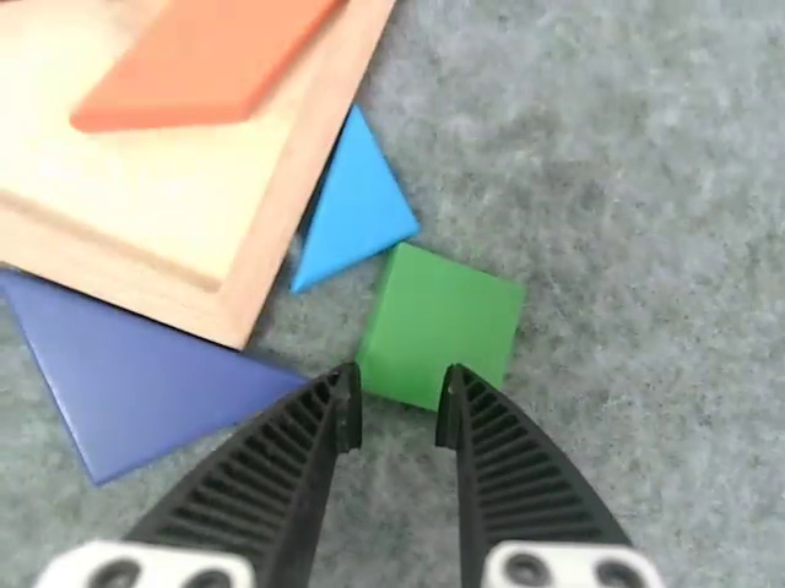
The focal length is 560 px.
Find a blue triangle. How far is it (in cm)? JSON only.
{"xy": [140, 386], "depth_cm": 11.6}
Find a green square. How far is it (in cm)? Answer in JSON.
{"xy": [443, 312], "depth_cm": 13.3}
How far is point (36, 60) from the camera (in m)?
0.121
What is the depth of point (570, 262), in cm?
15.4
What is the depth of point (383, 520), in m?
0.134
